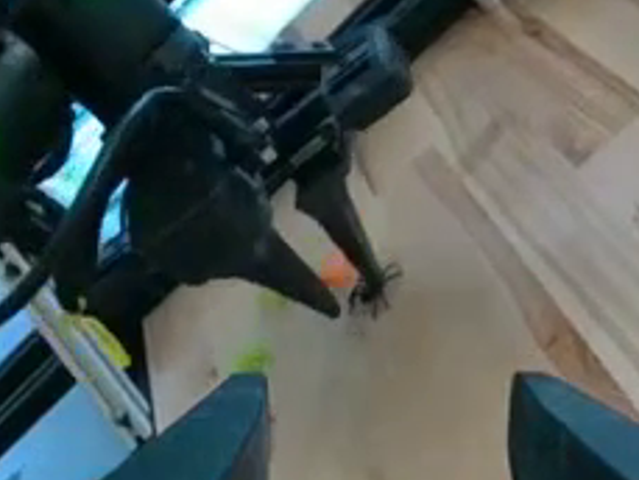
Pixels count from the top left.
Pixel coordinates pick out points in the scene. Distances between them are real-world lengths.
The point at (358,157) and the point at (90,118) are 0.199 metres apart.
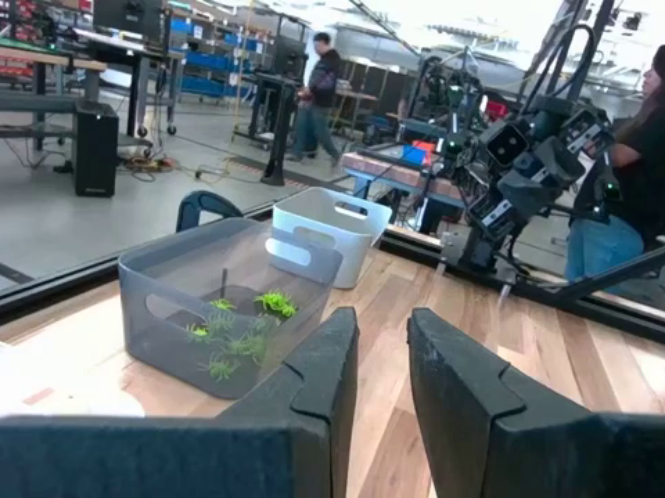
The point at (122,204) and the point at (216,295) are 3.139 metres apart.
